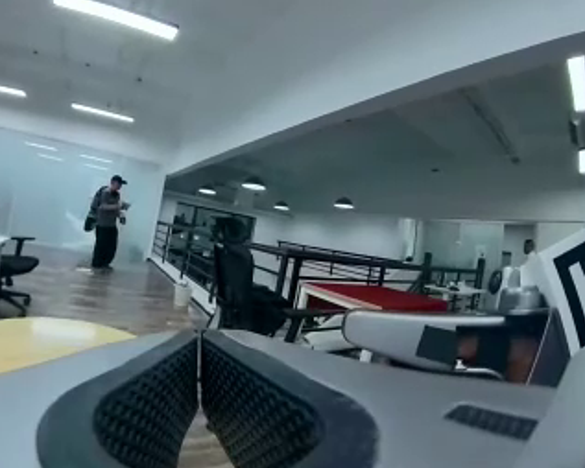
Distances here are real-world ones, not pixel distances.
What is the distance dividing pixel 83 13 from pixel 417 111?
5.424m

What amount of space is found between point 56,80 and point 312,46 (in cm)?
544.7

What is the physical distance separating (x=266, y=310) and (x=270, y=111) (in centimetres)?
219.1

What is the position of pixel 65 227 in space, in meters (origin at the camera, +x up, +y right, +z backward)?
(0.001, -4.601, -4.500)

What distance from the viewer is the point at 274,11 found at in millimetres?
2744

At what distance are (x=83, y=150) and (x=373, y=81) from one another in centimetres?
564.0

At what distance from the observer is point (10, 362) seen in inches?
15.23

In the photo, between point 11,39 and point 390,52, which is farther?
point 11,39

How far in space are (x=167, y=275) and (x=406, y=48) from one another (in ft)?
15.931

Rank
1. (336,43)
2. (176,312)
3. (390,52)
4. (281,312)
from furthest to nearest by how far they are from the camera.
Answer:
1. (176,312)
2. (336,43)
3. (390,52)
4. (281,312)

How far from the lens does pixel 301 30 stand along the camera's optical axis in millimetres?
2546

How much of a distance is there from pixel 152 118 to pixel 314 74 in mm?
4678

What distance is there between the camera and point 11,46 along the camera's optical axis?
2.566m

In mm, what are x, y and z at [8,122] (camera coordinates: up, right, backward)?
(2209, -5646, -3423)

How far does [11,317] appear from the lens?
1.509 meters

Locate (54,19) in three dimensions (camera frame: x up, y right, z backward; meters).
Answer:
(3.116, -3.193, -2.273)

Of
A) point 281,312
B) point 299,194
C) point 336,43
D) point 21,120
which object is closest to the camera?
point 281,312

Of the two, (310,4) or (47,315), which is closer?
(47,315)

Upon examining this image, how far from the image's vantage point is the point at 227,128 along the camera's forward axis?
3.676 metres

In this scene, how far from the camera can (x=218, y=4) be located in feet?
8.471

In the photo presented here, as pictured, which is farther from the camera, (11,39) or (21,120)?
(21,120)

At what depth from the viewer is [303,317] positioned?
153.4 centimetres

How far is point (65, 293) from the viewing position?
243.1 centimetres
